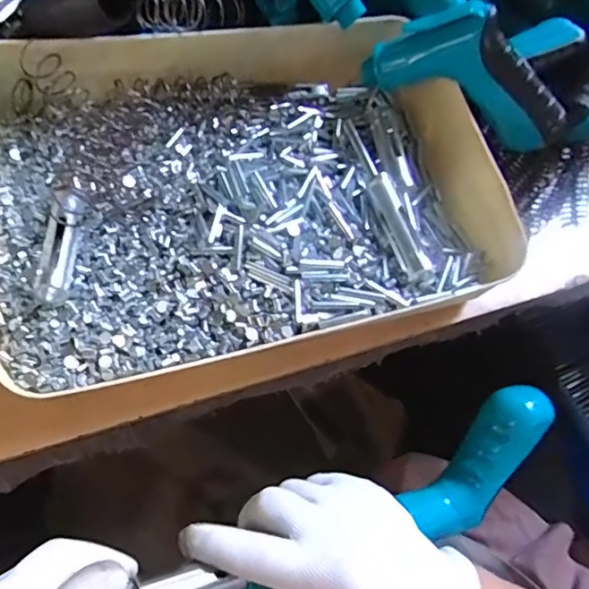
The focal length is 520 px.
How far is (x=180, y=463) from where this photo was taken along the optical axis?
0.85 metres

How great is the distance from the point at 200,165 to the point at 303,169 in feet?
0.23

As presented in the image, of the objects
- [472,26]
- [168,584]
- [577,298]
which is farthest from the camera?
[577,298]

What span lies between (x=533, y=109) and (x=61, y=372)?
34.7cm

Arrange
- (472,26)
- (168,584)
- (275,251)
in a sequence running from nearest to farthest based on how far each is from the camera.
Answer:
1. (168,584)
2. (275,251)
3. (472,26)

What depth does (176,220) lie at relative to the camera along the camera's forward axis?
315mm

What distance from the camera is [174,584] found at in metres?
0.25

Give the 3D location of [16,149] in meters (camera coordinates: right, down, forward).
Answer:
(-0.182, -0.094, 0.320)

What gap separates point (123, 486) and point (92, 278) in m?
0.65

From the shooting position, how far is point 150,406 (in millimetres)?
305

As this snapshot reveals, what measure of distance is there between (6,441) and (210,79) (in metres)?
0.27

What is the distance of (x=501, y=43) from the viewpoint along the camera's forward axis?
360mm

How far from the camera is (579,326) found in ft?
2.39

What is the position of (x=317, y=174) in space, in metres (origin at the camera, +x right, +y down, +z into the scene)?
(0.013, -0.079, 0.354)

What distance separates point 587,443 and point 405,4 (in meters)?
0.43

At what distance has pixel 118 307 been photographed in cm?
28.5

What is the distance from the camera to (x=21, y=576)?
0.21 meters

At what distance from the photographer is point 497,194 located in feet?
1.19

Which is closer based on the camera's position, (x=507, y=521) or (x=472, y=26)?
(x=472, y=26)

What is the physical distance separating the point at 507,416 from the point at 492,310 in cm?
7.3

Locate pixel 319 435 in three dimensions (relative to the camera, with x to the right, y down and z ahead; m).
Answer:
(0.037, 0.240, 0.886)

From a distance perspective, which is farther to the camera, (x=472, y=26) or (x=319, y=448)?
(x=319, y=448)

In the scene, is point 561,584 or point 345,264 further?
point 561,584
